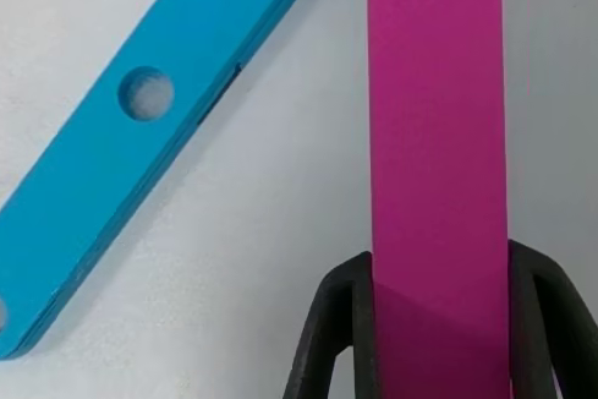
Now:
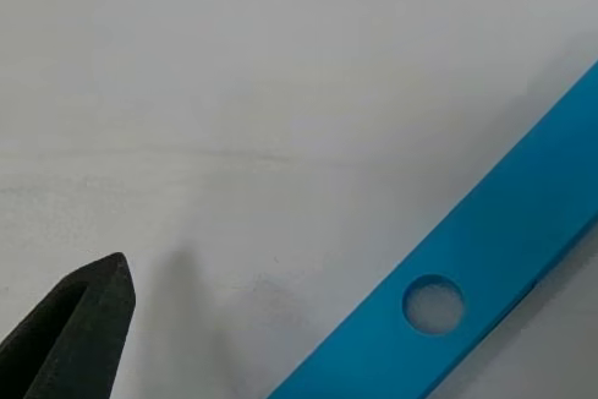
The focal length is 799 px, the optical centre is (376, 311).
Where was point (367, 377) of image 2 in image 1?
[93, 167]
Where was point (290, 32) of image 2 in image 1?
out of view
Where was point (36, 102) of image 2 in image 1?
out of view
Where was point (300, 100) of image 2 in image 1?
out of view
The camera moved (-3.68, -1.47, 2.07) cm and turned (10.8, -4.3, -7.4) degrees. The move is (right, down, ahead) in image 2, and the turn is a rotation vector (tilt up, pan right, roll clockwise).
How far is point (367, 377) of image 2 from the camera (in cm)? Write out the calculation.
Match in image 1: (93, 167)
Lens distortion: small
Corrected for the turn = (93, 167) rotated by (-10.8, 4.3, 7.4) degrees = (174, 290)
Parallax in x = 174 - 367 = -193 px
Pixels from centre = 174 - 376 = -202 px
Depth = (focal length · move right - pixels from centre · move ahead) / parallax = (799 · (-3.68) - (-202) · 2.07) / (-193) = (-2940.32 - (-418.14)) / (-193) = -2522.18 / (-193) = 13.1 cm
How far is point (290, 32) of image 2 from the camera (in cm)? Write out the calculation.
Match in image 1: out of view, so can't triangulate
Depth ≈ 15.3 cm
